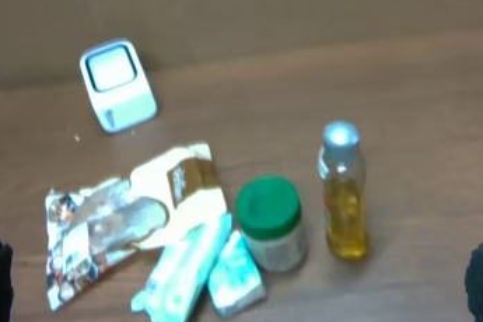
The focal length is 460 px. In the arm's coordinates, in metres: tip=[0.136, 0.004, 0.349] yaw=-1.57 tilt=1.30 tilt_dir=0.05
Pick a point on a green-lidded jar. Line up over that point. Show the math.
Green-lidded jar: at (269, 205)
Spot straight below the gripper: below the picture
Offset right in the picture: about -0.032 m
Offset up in the picture: about 0.226 m
Picture right, in the arm's axes = (cos(yaw), sin(yaw)) = (cos(-1.57), sin(-1.57)) = (0.001, -1.000)
Picture up, in the arm's axes = (-sin(yaw), cos(yaw)) = (1.000, 0.001)
Move = offset right * picture right + offset up * picture up = -0.032 * (0.001, -1.000) + 0.226 * (1.000, 0.001) = (0.226, 0.032) m
Goal = tip + move = (0.136, 0.004) + (0.226, 0.032) = (0.362, 0.036) m
Distance to move = sqrt(0.226^2 + 0.032^2) = 0.228 m
Already lined up (within 0.02 m)? 0.228 >= 0.02, so no
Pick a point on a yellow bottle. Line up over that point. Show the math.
Yellow bottle: at (340, 161)
Spot straight below the gripper: below the picture
Offset right in the picture: about 0.041 m
Offset up in the picture: about 0.223 m
Picture right, in the arm's axes = (cos(yaw), sin(yaw)) = (cos(-1.57), sin(-1.57)) = (0.001, -1.000)
Picture up, in the arm's axes = (-sin(yaw), cos(yaw)) = (1.000, 0.001)
Move = offset right * picture right + offset up * picture up = 0.041 * (0.001, -1.000) + 0.223 * (1.000, 0.001) = (0.223, -0.041) m
Goal = tip + move = (0.136, 0.004) + (0.223, -0.041) = (0.359, -0.037) m
Distance to move = sqrt(0.223^2 + (-0.041)^2) = 0.227 m
Already lined up (within 0.02 m)? 0.227 >= 0.02, so no
